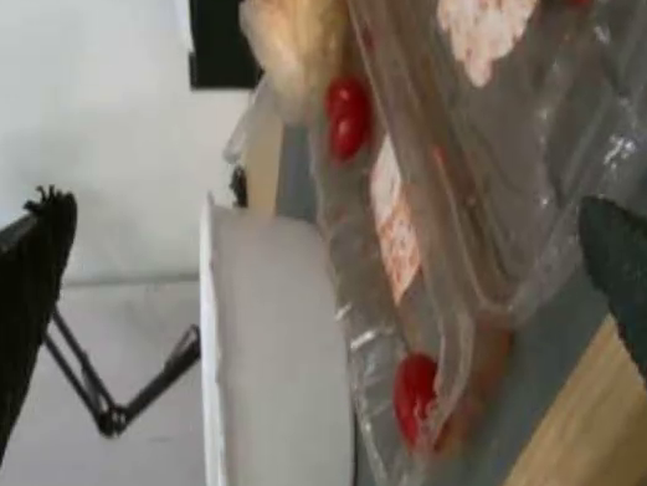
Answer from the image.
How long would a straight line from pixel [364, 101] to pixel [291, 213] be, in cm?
Estimated: 26.3 cm.
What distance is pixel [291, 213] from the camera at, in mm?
Depth: 607 mm.
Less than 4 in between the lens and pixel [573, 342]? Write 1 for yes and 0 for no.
0
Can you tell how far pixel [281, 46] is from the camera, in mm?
Estimated at 387 mm.
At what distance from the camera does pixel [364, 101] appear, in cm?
Maybe 35.4 cm.
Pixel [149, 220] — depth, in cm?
That's 106.0 cm.
